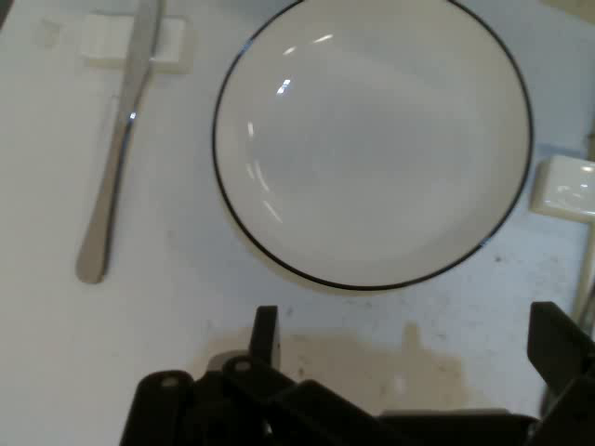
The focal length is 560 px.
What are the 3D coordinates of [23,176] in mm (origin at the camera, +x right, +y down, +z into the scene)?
(-189, -32, 392)

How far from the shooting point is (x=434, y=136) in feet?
1.144

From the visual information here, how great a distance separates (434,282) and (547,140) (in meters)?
0.109

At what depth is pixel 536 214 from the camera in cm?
33.4

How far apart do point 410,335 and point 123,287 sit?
0.185 metres

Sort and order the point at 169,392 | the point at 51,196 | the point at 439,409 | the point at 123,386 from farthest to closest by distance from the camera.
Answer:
the point at 51,196, the point at 123,386, the point at 439,409, the point at 169,392

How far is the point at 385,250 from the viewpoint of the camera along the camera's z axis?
0.338 metres

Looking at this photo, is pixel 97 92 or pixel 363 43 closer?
pixel 363 43

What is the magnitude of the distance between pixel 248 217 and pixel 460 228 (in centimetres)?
12.6

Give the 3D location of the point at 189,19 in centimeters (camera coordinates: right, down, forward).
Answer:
(-7.5, -14.0, 39.1)

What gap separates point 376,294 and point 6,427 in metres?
0.251

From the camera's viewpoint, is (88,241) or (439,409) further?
(88,241)

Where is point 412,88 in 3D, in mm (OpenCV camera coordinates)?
(72, -84, 355)

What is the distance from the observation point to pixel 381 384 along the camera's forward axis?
1.091 ft

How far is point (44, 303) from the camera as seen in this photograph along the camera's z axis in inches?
14.71

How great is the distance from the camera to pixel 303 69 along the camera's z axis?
0.363 metres

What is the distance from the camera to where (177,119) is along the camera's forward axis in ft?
1.250

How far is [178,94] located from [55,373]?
7.84 inches

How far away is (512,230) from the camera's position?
13.17 inches

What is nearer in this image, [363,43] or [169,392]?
[169,392]

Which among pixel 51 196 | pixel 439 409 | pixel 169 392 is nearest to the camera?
pixel 169 392

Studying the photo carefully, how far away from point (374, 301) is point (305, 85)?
0.474ft

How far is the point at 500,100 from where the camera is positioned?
33.4 centimetres
